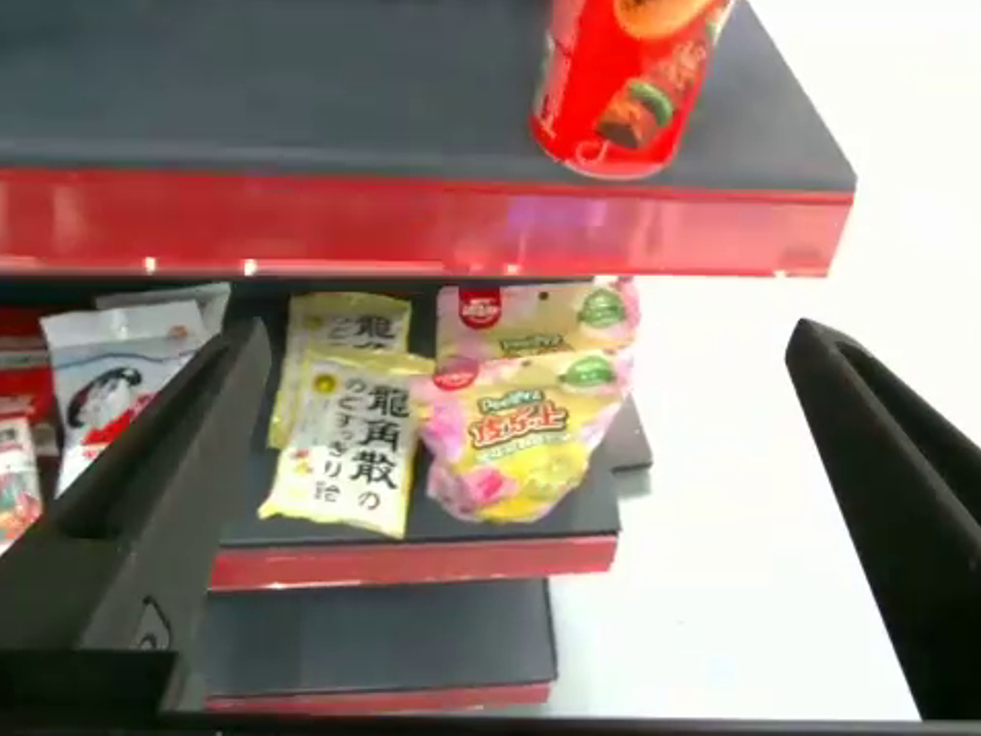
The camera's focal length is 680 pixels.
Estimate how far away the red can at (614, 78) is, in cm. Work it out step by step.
True size ~ 6.0 cm
Edges: (543, 67), (697, 92)
Apparent size = sqrt((697 - 543)**2 + (92 - 67)**2) = 156 px
Depth = focal length * true size / apparent size = 680 * 6.0 / 156 = 26.2 cm
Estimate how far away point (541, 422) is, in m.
0.55
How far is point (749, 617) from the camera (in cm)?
119.9
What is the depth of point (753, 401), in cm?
143.7
